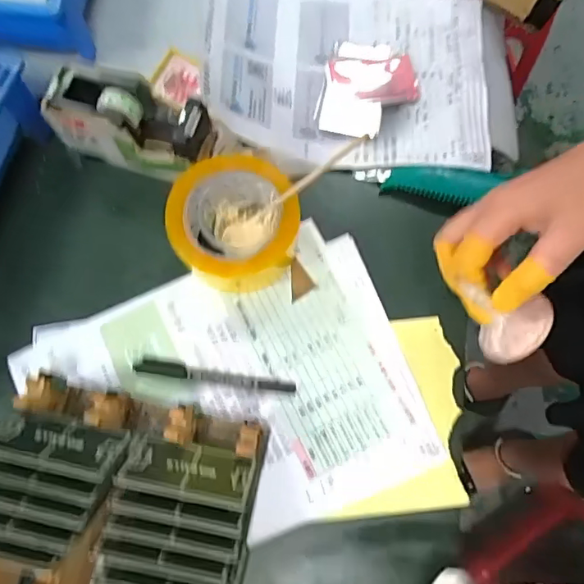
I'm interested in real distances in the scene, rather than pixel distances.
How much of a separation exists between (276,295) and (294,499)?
0.172m

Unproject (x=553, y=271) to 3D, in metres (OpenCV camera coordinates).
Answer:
(0.158, -0.012, 0.300)

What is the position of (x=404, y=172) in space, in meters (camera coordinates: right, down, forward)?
(0.108, -0.114, 0.475)

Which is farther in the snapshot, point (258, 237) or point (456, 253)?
point (258, 237)

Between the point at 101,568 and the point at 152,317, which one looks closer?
the point at 101,568

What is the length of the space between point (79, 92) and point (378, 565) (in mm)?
462

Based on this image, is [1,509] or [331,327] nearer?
[1,509]

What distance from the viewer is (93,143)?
0.446 metres

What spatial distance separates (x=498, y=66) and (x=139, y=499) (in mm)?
521

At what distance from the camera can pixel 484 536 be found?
976 millimetres

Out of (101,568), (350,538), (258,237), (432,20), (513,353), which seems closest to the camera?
(101,568)

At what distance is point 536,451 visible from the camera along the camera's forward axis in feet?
2.806

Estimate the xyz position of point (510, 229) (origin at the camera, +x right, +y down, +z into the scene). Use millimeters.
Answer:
(138, -39, 313)

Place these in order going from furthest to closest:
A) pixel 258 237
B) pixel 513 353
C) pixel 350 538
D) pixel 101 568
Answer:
pixel 258 237 > pixel 350 538 > pixel 513 353 > pixel 101 568

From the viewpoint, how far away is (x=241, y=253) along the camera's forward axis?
0.471 metres

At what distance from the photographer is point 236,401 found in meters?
0.419

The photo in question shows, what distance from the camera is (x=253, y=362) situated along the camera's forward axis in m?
0.431

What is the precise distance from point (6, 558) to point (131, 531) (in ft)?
0.238

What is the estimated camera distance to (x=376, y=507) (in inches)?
15.69

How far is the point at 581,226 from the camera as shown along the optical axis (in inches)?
11.47

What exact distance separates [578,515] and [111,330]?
94.3cm

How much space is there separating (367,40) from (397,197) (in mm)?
195

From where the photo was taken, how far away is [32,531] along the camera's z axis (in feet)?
0.969
